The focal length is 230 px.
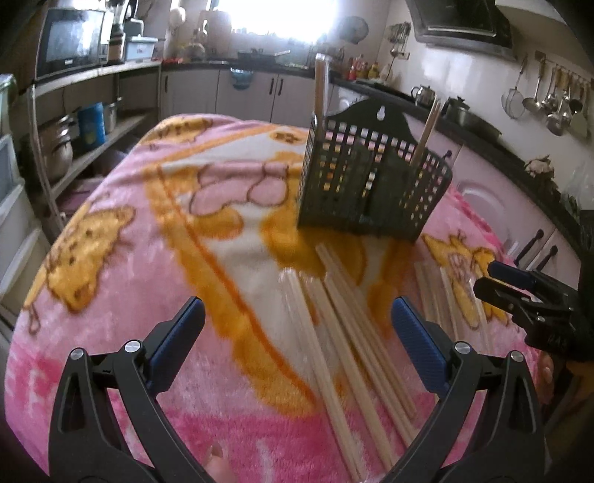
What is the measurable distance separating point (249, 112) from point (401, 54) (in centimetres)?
138.6

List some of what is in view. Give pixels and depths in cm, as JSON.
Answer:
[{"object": "blanket", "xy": [111, 260], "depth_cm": 17.6}]

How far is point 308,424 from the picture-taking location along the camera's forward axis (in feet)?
0.383

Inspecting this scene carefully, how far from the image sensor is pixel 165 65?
1.027 metres

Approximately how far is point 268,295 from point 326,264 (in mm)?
69

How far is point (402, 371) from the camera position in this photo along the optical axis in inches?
6.11

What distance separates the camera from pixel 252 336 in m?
0.163

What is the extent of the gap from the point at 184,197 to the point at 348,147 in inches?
8.26

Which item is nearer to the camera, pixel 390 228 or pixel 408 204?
pixel 408 204

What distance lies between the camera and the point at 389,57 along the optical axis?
1.465 m

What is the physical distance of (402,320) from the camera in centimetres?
9.4

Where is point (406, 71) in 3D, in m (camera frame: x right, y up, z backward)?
(0.888, 1.333, -1.330)

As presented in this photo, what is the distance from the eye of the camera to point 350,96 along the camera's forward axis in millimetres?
1207

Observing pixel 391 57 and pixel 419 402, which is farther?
pixel 391 57

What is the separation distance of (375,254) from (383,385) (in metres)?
0.153

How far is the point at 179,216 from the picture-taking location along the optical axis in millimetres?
244

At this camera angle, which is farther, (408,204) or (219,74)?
(219,74)

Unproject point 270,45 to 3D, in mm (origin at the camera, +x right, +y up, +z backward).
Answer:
(-229, 1697, -1492)
